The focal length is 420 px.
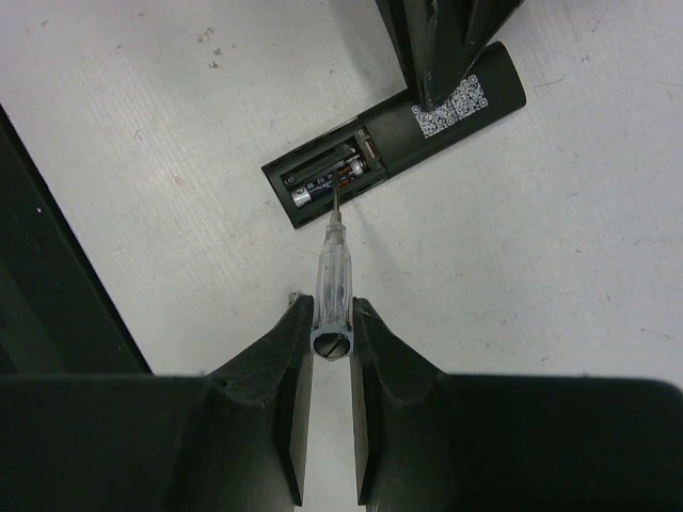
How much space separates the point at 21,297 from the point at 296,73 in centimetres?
20.3

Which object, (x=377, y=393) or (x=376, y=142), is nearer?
(x=377, y=393)

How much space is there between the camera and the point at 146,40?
0.23 meters

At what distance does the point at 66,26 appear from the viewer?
225 millimetres

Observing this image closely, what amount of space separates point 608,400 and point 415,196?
0.22m

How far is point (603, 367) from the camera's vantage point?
0.27 metres

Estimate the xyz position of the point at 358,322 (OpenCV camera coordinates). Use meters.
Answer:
(0.005, 0.019, 0.116)

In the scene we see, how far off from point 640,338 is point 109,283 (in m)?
0.33

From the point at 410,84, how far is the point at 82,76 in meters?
0.18

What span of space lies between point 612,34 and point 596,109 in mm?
44

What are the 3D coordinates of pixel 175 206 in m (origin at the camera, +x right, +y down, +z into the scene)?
(-0.094, -0.028, 0.241)

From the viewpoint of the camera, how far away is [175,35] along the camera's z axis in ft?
0.76

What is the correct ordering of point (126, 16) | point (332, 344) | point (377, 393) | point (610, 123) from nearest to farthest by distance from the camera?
point (377, 393)
point (332, 344)
point (126, 16)
point (610, 123)

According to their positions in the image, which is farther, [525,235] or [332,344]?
[525,235]

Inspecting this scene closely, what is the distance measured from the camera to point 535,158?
0.25 m

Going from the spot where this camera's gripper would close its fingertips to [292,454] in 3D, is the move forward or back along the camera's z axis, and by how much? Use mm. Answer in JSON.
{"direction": "back", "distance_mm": 77}

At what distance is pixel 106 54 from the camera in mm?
229

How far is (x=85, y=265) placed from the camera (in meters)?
0.24

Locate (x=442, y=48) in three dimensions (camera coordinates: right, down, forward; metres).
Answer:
(0.047, -0.093, 0.189)

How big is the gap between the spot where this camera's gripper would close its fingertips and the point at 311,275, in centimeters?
10.3

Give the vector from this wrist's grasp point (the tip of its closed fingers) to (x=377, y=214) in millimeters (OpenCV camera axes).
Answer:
(25, -42, 100)

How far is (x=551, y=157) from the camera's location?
253 mm

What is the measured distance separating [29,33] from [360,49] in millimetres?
180

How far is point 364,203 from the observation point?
0.814 ft

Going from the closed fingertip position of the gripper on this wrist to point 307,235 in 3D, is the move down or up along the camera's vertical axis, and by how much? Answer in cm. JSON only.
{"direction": "up", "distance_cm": 3.0}

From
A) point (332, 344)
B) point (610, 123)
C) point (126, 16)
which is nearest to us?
point (332, 344)
